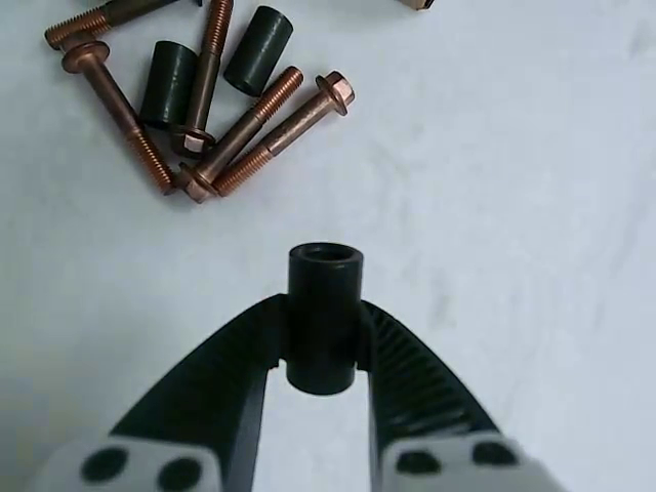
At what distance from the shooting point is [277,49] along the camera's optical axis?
0.661 feet

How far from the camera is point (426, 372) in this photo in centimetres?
10.5

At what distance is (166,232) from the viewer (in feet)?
0.68

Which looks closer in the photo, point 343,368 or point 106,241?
point 343,368

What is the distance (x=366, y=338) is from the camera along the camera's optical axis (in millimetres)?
128

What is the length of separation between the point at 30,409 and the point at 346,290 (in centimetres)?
16.7

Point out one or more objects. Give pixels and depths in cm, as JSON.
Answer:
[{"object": "bolts", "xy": [256, 128], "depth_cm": 20.3}, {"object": "black sleeve", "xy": [323, 296], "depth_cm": 12.4}]

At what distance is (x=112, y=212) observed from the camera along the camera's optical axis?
20.4cm

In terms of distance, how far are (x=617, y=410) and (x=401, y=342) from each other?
0.17m

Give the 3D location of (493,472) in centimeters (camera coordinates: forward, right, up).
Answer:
(7.4, 2.5, -3.6)

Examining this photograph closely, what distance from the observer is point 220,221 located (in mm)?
208

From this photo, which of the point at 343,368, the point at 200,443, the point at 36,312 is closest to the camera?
the point at 200,443

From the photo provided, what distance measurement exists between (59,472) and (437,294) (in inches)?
6.71

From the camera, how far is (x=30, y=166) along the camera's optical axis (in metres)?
0.20

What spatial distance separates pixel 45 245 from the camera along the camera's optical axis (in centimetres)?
20.2

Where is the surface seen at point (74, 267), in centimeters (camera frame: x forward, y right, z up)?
(20.3, -11.4, -0.9)
